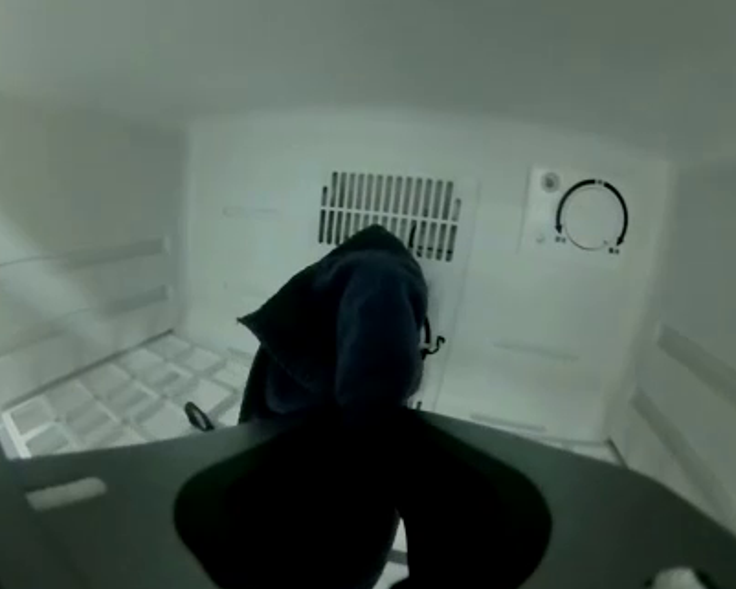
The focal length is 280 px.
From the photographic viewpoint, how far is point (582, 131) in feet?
0.36

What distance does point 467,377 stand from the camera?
172mm

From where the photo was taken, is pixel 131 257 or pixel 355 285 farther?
pixel 131 257

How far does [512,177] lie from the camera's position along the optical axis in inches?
5.18

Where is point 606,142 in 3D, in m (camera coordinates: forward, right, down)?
(0.107, 0.128, -0.079)

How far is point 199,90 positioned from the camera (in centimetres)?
12.2

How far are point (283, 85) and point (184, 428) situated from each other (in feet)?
0.66

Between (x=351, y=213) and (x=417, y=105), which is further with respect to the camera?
(x=351, y=213)

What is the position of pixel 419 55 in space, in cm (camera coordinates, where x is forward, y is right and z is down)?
(9.1, 2.1, -10.0)

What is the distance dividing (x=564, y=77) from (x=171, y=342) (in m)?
0.32

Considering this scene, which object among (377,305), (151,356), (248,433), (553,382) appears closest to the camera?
(248,433)

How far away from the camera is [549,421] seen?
162 mm

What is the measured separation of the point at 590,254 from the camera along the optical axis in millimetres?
130

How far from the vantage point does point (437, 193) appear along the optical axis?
0.482 ft

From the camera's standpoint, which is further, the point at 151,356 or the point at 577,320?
the point at 151,356

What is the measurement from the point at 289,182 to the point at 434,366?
0.15 metres

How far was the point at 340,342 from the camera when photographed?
0.341ft

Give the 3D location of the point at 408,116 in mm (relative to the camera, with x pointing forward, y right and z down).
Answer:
(135, 22, -99)

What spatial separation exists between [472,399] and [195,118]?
0.28 m

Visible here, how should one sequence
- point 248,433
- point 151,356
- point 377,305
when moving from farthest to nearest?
point 151,356 > point 377,305 > point 248,433

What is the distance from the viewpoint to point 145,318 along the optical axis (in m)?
0.19

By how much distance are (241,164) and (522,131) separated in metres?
0.18

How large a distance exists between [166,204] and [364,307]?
0.20 m
